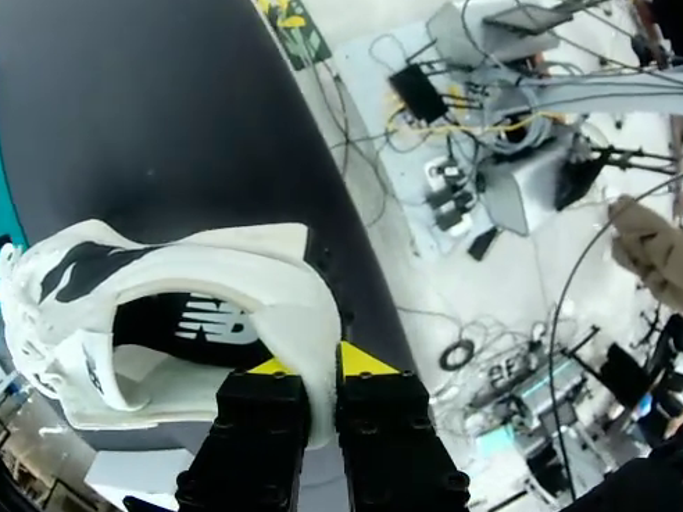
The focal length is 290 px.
- Looking at this photo, what's the depth of the spot at pixel 226,193?
- 9.6 in from the camera.
- Give the range difference of the spot at pixel 338,136 relative to the spot at pixel 218,101.
- Around 28.5 in deeper.
- Need depth of the spot at pixel 213,10 from the camera.
- About 7.2 in from the camera.
- Need to know the nearer one: the spot at pixel 272,219 or the spot at pixel 354,164.
- That would be the spot at pixel 272,219.
- What's the depth to the spot at pixel 276,114?
- The depth is 9.0 in.
